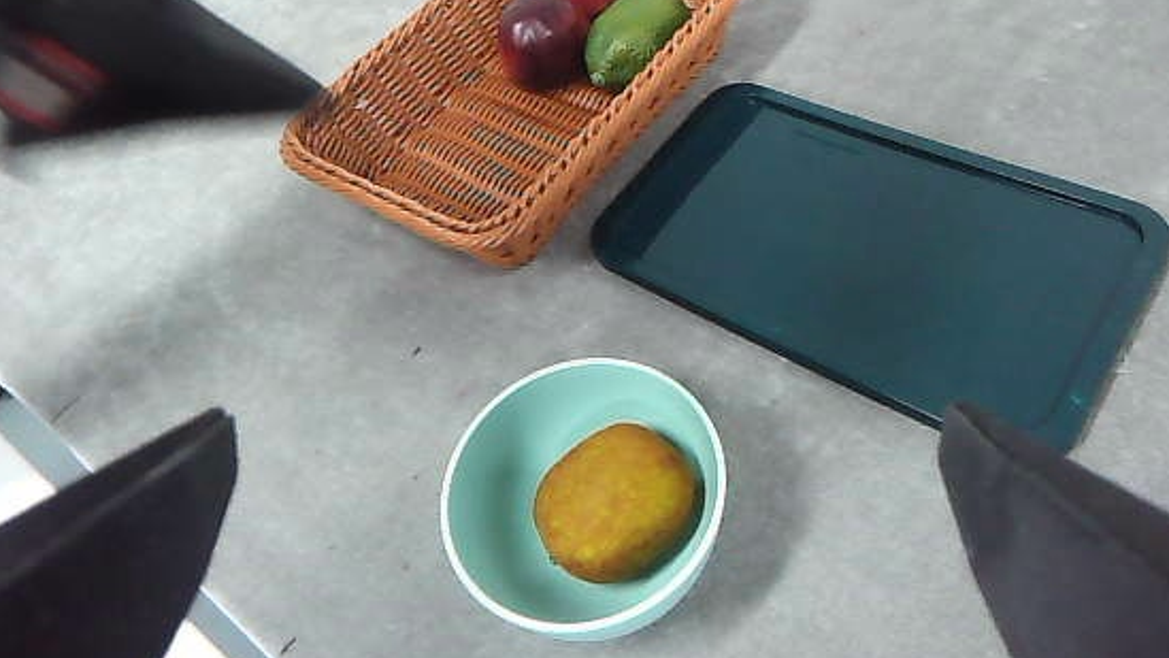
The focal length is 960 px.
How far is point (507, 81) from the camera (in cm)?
65.4
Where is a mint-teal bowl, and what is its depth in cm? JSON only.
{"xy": [503, 448], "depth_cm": 44.3}
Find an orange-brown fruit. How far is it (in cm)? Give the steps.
Location: (616, 501)
Edges: (552, 559), (682, 449)
Apparent span = √((682 − 552)² + (559 − 449)²) = 170 px
True span ≈ 7.1 cm
Depth = focal length × true span ÷ apparent span = 960 × 7.1 ÷ 170 = 40.1 cm
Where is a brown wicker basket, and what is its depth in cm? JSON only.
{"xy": [446, 137], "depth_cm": 62.8}
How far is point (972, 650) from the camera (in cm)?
37.5
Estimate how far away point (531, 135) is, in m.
0.61
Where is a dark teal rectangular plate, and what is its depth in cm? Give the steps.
Location: (882, 254)
Edges: (625, 187), (1131, 344)
Apparent span = √((1131 − 625)² + (344 − 187)²) = 530 px
True span ≈ 27.1 cm
Depth = focal length × true span ÷ apparent span = 960 × 27.1 ÷ 530 = 49.1 cm
